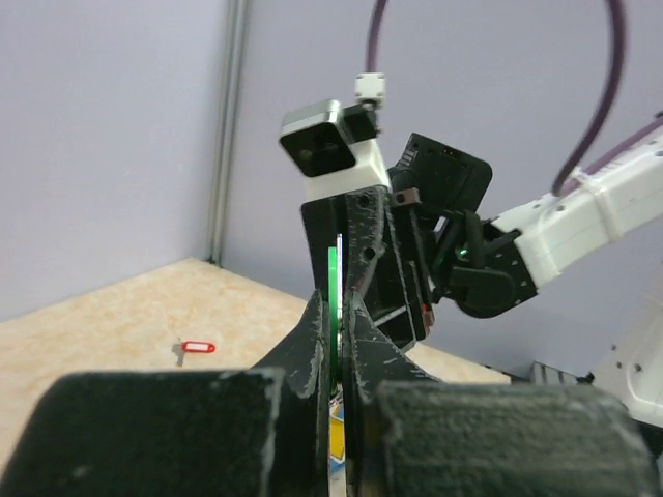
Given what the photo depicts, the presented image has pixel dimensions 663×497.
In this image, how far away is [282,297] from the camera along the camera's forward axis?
82.0cm

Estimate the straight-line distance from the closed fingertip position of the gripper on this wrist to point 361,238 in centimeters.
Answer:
8.6

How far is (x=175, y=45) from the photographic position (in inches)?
28.04

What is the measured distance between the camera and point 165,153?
0.767m

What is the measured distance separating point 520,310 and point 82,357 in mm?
709

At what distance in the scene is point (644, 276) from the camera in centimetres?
65.1

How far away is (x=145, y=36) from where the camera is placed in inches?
25.70

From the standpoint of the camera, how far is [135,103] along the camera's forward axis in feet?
2.211

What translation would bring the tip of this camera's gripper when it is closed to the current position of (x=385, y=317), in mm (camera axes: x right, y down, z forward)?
(28, 20, 86)

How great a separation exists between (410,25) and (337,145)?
0.572 metres

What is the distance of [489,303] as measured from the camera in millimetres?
308

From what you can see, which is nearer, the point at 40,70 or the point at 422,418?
the point at 422,418

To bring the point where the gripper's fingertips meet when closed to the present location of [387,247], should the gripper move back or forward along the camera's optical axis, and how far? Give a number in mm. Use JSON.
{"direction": "forward", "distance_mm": 93}

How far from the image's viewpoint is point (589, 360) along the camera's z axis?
28.03 inches

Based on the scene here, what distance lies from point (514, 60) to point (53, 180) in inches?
29.10

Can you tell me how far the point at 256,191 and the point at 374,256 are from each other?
717 millimetres

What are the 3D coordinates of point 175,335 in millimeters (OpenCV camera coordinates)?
(-251, 135, 627)

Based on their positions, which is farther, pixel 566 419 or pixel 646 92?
pixel 646 92

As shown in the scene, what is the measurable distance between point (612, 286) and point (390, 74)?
1.747 feet

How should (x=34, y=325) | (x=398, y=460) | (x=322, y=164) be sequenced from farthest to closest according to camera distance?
(x=34, y=325), (x=322, y=164), (x=398, y=460)

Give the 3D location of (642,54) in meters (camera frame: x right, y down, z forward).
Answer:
(0.447, -0.285, 0.585)

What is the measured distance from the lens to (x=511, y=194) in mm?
701

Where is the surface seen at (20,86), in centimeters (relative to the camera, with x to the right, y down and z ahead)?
(-40.8, -21.0, 51.6)

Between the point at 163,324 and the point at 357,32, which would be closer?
the point at 163,324

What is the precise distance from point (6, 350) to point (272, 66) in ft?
2.161

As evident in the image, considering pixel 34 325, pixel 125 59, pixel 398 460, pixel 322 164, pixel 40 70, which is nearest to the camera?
pixel 398 460

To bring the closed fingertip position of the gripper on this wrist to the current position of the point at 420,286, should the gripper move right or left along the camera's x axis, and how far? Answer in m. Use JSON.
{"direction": "right", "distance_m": 0.051}
